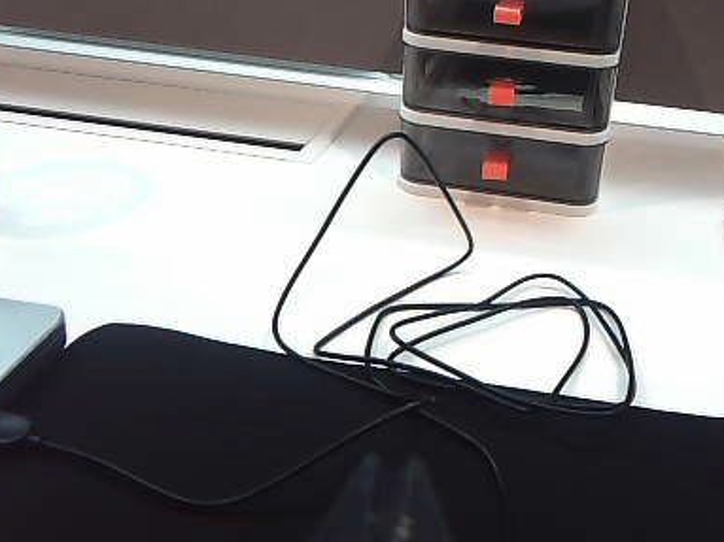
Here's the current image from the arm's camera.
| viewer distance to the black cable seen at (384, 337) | 0.409 metres |
